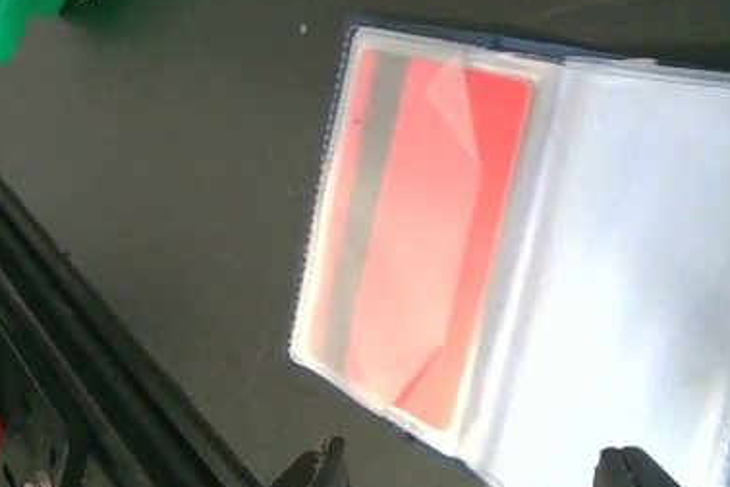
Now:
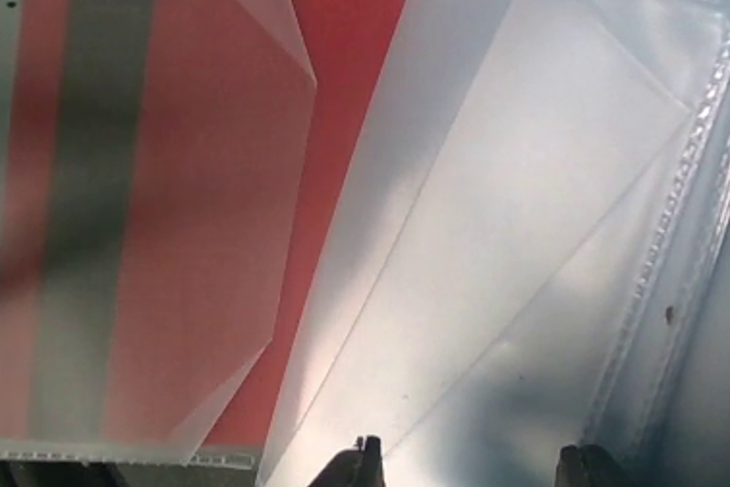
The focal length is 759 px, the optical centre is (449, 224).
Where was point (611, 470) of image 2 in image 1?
on the gripper
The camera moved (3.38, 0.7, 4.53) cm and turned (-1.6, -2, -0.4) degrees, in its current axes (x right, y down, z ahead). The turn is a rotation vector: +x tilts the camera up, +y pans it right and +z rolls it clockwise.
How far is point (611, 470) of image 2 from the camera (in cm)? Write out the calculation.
In image 1: it moves with the camera, so can't triangulate
Depth ≈ 8.2 cm
